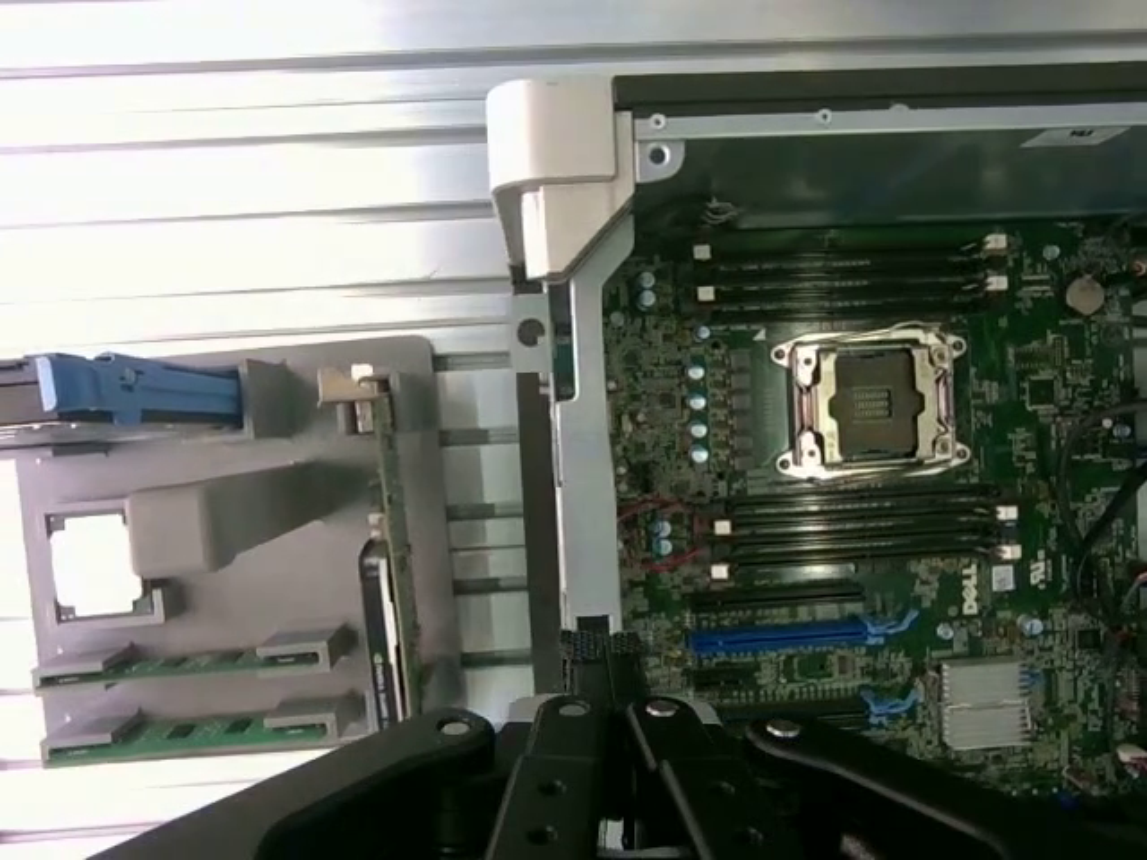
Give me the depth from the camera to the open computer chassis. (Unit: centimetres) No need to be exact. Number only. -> 35
